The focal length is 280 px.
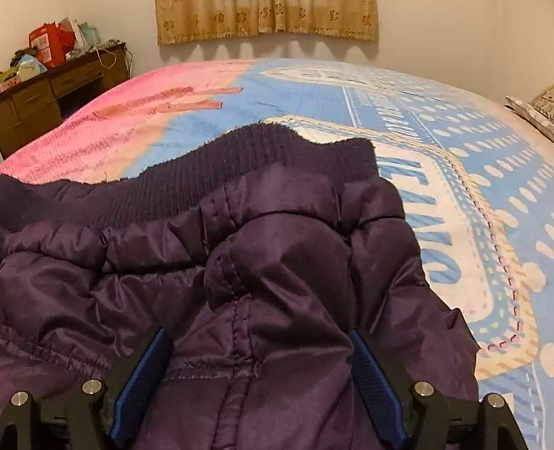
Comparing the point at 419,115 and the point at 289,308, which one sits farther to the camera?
the point at 419,115

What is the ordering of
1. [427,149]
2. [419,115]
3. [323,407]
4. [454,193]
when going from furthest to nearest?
[419,115] > [427,149] > [454,193] > [323,407]

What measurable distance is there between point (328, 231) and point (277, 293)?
0.105ft

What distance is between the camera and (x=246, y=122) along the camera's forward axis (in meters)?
0.365

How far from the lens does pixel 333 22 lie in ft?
4.638

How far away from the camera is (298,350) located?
0.087 metres

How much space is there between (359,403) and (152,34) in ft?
7.611

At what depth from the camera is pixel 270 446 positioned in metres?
0.056

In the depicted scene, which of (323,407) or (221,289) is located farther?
(221,289)

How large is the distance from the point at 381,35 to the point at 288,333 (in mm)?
2022

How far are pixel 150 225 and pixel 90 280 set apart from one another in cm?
4.2

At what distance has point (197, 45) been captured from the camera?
1644mm

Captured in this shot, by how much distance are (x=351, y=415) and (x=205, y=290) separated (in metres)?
0.071

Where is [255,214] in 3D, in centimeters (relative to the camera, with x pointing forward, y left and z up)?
(10.7, 0.8, 0.4)

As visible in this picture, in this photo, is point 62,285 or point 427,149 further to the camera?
point 427,149

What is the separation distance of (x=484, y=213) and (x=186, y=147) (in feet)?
1.105

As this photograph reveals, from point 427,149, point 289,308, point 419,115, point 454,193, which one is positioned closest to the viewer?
point 289,308

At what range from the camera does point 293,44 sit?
1.597 metres

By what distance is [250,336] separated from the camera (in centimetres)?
8.7

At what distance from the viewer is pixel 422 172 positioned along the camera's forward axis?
0.269 m

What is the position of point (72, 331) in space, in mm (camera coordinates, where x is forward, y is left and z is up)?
(92, 90, -45)

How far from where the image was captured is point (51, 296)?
0.306 ft

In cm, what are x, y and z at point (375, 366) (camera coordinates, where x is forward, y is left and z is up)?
(7.6, -3.2, -4.3)
